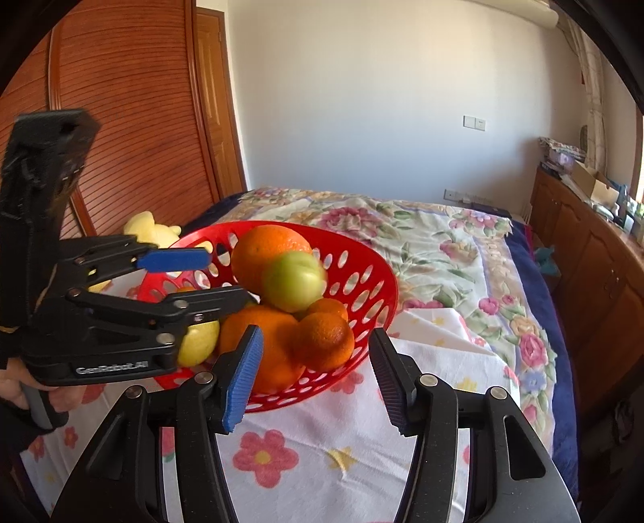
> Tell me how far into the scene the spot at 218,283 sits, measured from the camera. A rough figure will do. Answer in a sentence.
The spot at 218,283 appears at a camera distance of 0.29 meters.
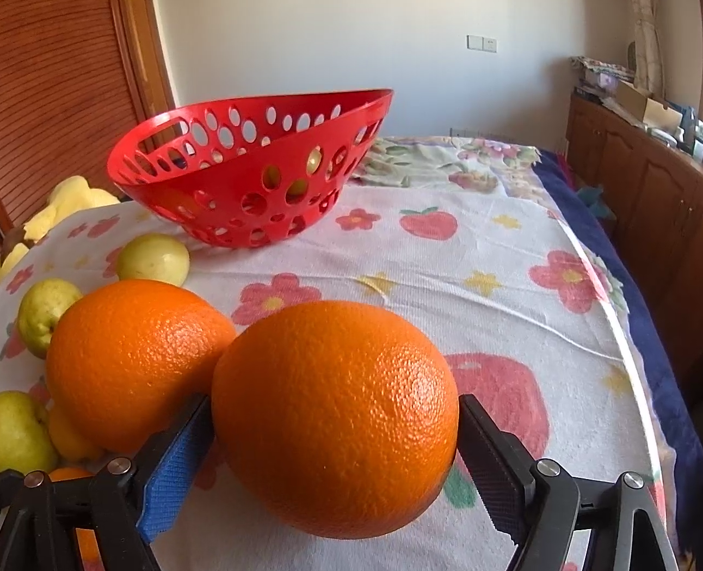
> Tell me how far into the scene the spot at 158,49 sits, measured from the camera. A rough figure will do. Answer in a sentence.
The spot at 158,49 appears at a camera distance of 1.50 meters.
